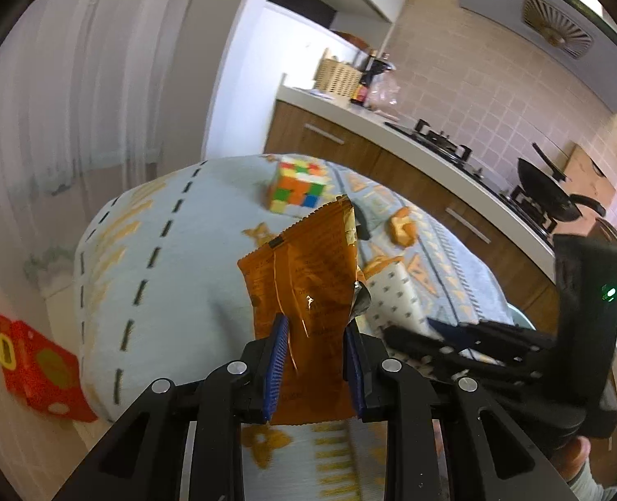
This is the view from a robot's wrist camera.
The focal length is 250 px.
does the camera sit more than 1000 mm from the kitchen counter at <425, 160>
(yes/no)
No
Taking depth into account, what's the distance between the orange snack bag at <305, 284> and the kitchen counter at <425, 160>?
568 mm
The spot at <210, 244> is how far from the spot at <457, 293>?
338 mm
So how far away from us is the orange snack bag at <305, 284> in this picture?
117 mm
